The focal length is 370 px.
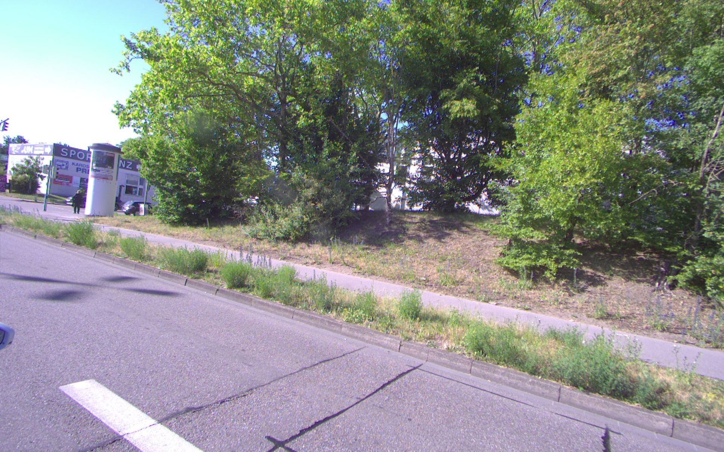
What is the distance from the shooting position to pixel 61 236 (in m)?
12.0

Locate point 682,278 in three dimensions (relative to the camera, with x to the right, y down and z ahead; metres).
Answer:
(6.90, 0.88, 8.05)

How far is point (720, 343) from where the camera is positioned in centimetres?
672

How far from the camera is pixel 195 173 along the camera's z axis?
1600 cm

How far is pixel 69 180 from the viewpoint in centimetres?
4688

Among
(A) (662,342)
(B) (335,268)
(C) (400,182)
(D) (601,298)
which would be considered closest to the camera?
(A) (662,342)

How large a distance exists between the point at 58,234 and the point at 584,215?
50.7 feet

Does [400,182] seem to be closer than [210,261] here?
No

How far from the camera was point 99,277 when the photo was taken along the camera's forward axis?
7569 millimetres

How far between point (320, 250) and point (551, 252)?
715 centimetres

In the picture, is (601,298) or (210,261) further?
(210,261)

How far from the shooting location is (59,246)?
36.2ft

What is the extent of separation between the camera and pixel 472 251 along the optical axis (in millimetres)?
11718

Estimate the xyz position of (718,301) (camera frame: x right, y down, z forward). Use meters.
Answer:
(7.21, 1.29, 7.56)

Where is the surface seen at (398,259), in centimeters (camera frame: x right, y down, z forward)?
(111, 71, 1171)

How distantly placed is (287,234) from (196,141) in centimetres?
660

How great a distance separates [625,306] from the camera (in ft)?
27.4

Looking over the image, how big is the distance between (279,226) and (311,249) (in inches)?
72.4

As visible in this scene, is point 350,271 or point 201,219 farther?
point 201,219

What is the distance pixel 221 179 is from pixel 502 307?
13.6m

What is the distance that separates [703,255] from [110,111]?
29515mm

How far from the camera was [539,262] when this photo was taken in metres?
9.70

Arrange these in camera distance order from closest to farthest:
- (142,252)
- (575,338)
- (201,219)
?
(575,338)
(142,252)
(201,219)
